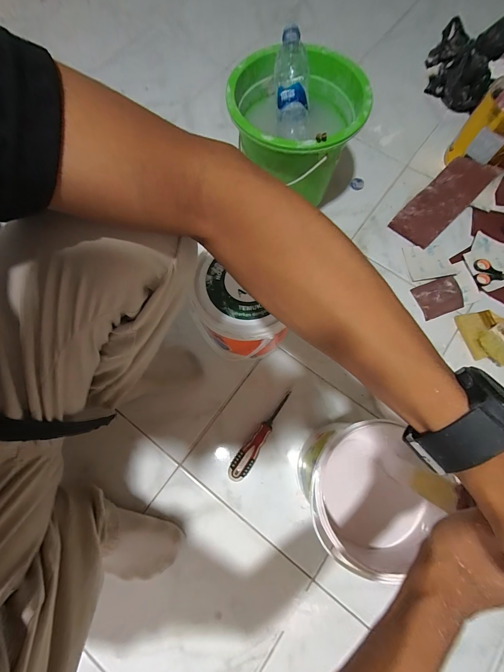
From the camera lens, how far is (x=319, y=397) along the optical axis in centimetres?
57.3

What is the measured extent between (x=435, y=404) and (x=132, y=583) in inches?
22.92

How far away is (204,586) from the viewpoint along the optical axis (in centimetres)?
49.2

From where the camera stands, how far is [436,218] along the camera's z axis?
0.657 m

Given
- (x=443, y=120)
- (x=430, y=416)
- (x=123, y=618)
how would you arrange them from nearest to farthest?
1. (x=430, y=416)
2. (x=123, y=618)
3. (x=443, y=120)

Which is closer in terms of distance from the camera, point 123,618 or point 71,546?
point 71,546

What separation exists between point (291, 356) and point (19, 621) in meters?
0.501

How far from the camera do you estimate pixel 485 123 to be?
2.173 feet

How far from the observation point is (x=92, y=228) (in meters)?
0.180

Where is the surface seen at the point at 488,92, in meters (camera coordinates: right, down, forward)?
(0.530, -0.544, 0.640)

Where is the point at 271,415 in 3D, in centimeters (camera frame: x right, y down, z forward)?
(3.8, 15.7, 56.3)

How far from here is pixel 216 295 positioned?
433 mm

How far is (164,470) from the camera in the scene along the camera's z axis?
54.4 cm

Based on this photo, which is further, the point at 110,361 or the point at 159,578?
the point at 159,578

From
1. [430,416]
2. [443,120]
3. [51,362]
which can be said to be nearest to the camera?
[430,416]

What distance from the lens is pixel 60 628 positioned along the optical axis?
0.910ft

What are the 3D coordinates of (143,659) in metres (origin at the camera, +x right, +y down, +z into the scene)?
(-0.175, 0.520, 0.460)

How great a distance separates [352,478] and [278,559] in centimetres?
20.0

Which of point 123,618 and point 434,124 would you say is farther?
point 434,124

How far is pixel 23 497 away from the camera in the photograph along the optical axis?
315 mm

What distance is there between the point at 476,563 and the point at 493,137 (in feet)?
2.794

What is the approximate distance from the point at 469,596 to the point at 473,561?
0.098ft

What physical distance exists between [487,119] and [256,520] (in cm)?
99.7
